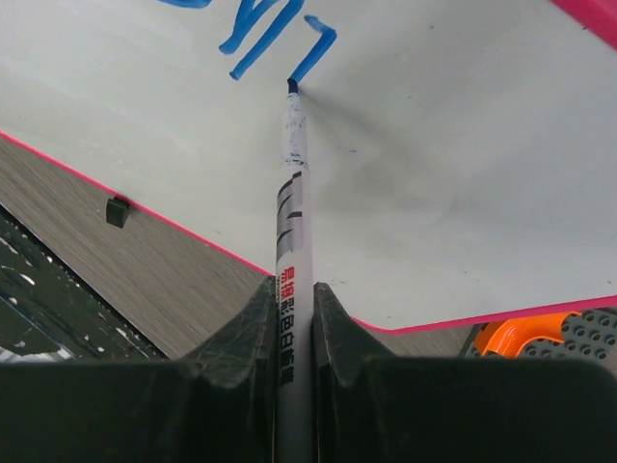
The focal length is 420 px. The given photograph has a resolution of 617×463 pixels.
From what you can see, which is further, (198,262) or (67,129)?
(198,262)

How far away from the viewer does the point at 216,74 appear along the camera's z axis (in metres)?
0.155

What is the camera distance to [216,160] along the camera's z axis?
0.688 feet

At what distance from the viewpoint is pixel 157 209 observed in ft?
1.006

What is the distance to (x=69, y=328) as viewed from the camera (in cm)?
37.4

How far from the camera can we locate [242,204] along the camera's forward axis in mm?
242

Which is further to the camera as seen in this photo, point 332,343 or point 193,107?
point 193,107

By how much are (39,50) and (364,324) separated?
0.278 metres

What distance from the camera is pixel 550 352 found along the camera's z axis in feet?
1.237

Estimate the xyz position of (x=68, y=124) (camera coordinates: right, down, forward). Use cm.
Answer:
(-14.0, -6.2, 24.2)

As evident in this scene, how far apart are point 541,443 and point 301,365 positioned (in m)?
0.070

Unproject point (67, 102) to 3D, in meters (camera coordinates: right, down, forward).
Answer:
(-0.128, -0.068, 0.220)

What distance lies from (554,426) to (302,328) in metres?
0.074

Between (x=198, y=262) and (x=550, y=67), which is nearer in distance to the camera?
(x=550, y=67)

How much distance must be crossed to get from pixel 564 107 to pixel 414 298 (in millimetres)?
167

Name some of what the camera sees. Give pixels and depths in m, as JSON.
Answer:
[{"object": "white marker", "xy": [293, 231], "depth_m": 0.115}]

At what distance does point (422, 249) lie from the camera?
0.203 meters

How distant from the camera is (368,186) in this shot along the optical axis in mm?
176
